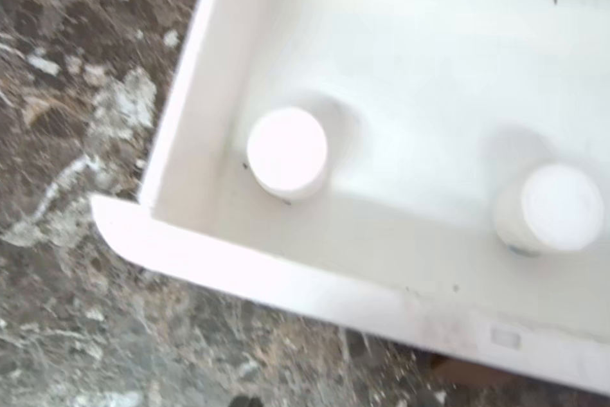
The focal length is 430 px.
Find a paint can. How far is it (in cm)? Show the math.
Pixel: (288, 151)
Edges: (259, 184), (320, 123)
Span in the image = √((320 - 259)² + (184 - 123)²) = 86 px
Real span ≈ 3.4 cm
Distance from the camera = focal length · real span / span in the image = 430 · 3.4 / 86 = 17.0 cm
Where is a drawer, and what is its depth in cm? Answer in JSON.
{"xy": [450, 316], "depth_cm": 13.2}
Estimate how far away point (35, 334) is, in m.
0.20
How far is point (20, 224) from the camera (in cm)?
21.2
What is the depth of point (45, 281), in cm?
20.7
